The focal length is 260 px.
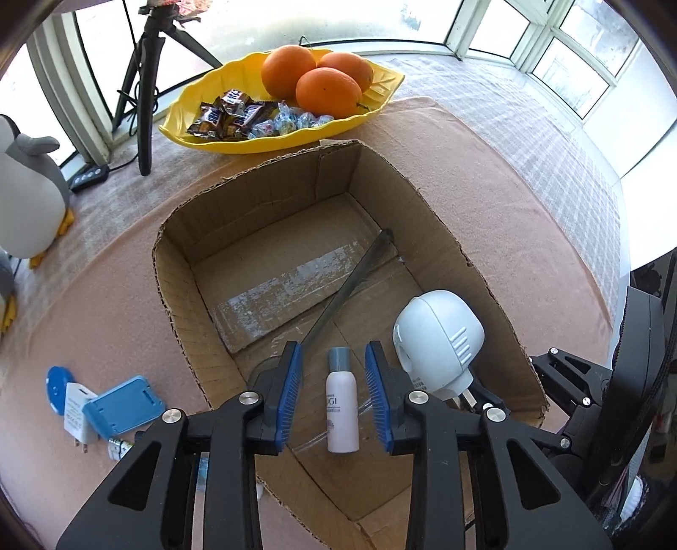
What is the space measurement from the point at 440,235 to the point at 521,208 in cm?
21.7

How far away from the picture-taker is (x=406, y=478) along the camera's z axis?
15.1cm

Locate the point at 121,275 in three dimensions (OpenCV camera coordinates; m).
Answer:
(-0.194, -0.005, 0.181)

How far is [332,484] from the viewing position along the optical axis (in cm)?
14.4

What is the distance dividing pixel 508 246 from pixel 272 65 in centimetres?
34.8

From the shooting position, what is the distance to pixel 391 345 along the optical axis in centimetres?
18.7

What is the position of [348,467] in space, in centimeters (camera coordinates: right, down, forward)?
(1.1, 13.2, 15.0)

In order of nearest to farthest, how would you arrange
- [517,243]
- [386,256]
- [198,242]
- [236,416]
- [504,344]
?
[236,416], [504,344], [198,242], [386,256], [517,243]

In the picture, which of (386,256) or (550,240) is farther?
(550,240)

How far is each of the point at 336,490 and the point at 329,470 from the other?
19mm

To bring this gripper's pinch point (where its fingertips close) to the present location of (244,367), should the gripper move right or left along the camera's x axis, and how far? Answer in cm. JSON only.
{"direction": "left", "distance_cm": 6.1}

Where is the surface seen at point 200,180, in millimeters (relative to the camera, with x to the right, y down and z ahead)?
(-133, -102, 224)

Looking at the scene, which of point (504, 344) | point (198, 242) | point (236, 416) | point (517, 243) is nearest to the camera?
point (236, 416)

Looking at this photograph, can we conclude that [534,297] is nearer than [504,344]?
No

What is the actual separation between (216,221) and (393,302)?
5.76 inches

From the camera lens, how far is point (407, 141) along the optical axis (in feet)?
0.907

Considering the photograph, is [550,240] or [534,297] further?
[550,240]

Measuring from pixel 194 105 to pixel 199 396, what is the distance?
12.04 inches

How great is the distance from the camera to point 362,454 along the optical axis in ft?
0.508

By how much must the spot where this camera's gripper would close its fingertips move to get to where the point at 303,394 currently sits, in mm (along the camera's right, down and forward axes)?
(-20, 43, 36)

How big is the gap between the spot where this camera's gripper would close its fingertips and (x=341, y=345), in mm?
53

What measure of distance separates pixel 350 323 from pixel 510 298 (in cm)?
17.1

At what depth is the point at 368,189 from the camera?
0.669ft

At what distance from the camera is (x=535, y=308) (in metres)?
0.222

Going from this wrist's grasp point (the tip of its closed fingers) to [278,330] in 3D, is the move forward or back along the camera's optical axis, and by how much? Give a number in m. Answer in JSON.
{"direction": "forward", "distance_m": 0.049}

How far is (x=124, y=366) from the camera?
156 mm

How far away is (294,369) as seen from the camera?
9.9 cm
